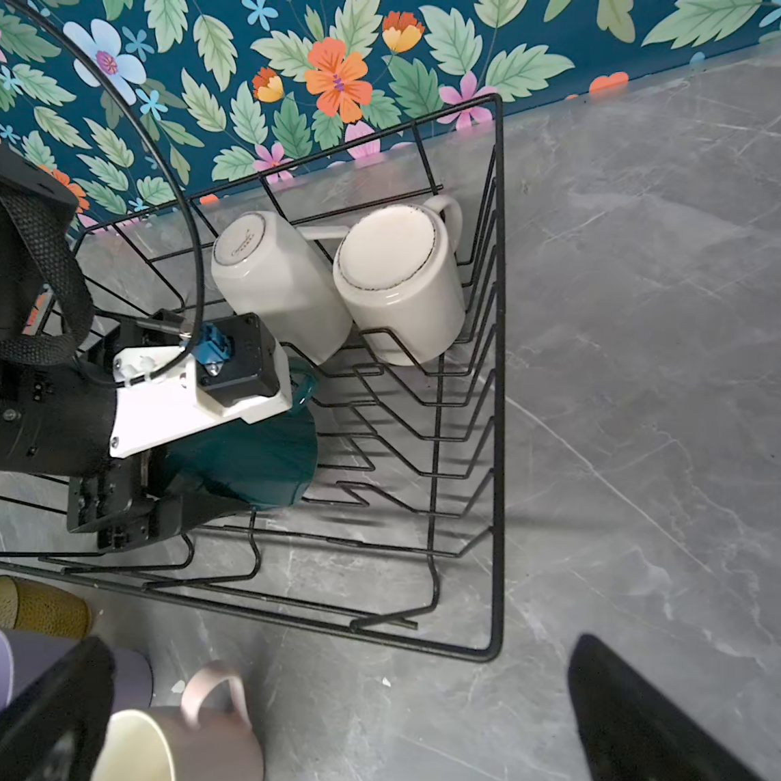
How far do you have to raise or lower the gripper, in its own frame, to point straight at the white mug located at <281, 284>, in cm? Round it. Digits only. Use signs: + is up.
+1
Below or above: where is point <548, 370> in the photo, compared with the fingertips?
above
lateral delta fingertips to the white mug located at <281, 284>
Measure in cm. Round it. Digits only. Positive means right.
-3
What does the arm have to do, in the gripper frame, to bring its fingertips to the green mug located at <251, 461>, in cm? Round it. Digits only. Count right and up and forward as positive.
[-5, -7, +17]
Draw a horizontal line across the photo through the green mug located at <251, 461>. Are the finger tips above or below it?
below
